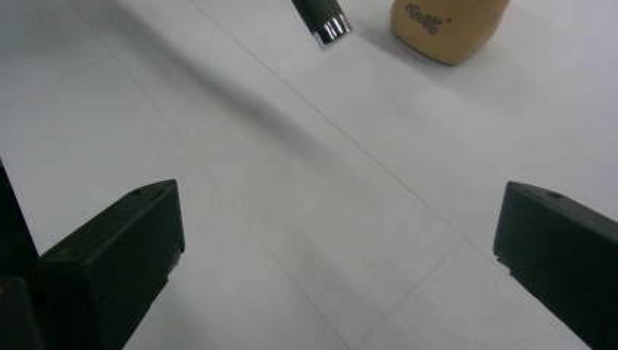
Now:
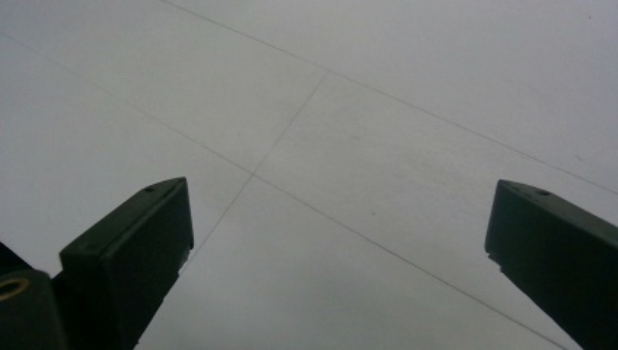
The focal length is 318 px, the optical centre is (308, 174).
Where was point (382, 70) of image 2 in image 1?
hidden
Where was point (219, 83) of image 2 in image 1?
[334, 211]
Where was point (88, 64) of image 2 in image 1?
[205, 143]
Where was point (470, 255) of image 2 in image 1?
out of view
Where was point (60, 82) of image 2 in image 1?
[174, 155]
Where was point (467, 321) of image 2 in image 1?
out of view
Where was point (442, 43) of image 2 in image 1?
hidden
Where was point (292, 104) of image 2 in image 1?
[412, 266]
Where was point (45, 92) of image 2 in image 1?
[158, 163]
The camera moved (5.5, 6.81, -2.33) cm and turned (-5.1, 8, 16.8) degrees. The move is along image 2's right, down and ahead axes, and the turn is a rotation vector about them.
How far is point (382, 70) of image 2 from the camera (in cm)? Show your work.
Same point in image 1: hidden, so can't triangulate
Estimated depth: about 22.1 cm
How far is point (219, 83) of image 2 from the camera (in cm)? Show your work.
Same point in image 1: (334, 211)
Lens distortion: small
Corrected for the turn = (334, 211) rotated by (5.1, -8, -16.8) degrees = (295, 180)
Disparity in y = 180 - 83 = 97 px
Pixels from centre = 180 - 174 = 6 px
Depth = (focal length * move down - pixels from centre * move ahead) / disparity = (318 * 6.81 - 6 * (-2.33)) / 97 = (2165.58 - (-13.98)) / 97 = 2179.56 / 97 = 22.5 cm
